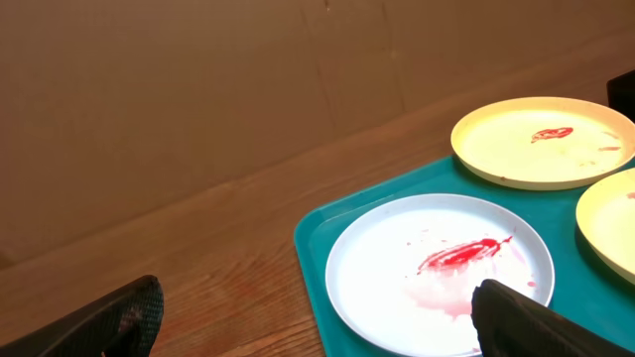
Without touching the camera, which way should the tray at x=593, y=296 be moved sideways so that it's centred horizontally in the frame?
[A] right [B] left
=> [B]
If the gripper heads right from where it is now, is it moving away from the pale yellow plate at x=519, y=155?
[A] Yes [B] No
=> [B]
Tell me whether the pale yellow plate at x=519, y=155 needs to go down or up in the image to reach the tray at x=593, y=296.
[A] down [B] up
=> [A]
